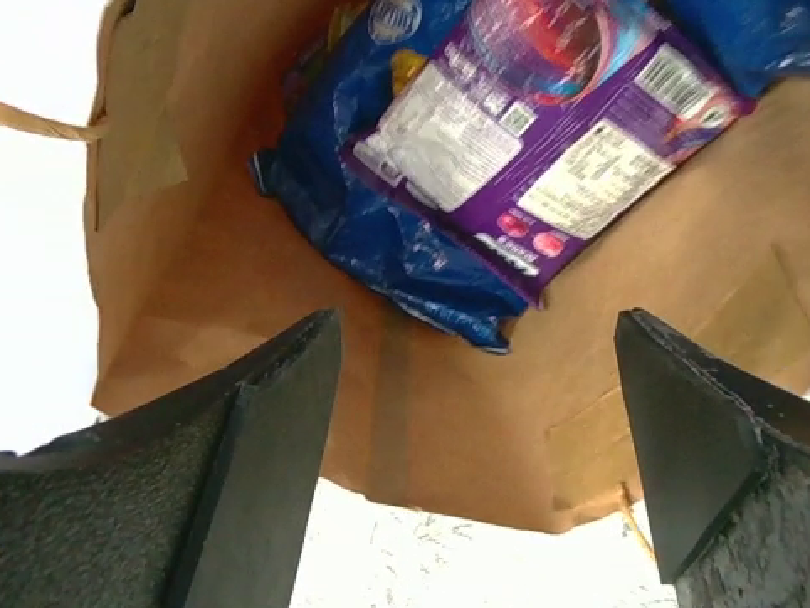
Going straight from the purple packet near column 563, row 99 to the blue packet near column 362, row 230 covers 13.8cm.
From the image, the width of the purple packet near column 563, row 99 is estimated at 14.5cm.
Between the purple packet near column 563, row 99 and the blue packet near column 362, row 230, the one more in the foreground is the purple packet.
